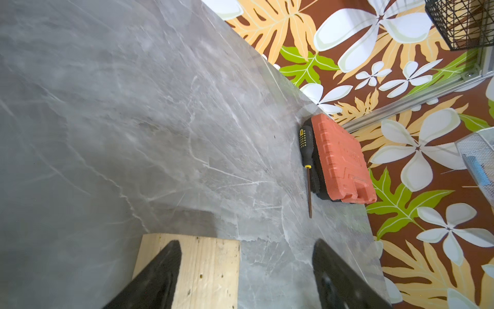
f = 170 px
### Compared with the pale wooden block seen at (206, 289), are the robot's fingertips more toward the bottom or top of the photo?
Top

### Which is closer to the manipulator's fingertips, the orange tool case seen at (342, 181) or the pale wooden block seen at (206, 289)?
The pale wooden block

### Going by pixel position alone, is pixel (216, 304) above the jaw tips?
No

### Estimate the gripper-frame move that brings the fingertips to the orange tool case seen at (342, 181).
201 mm to the right, then 126 mm down, then 234 mm forward

